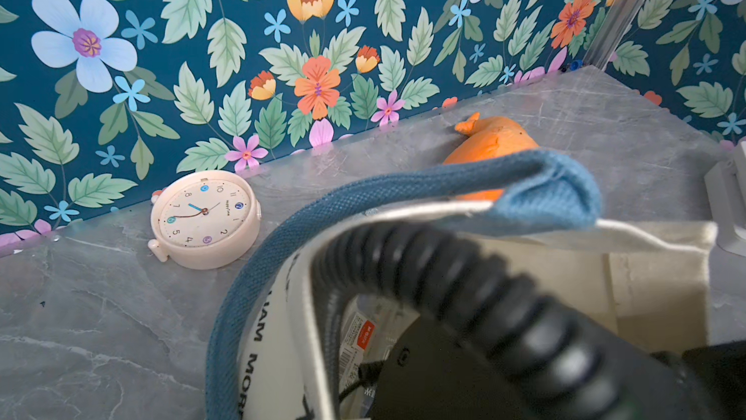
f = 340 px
The span of the clock @ (205, 216) from edge to edge is 5.1 inches.
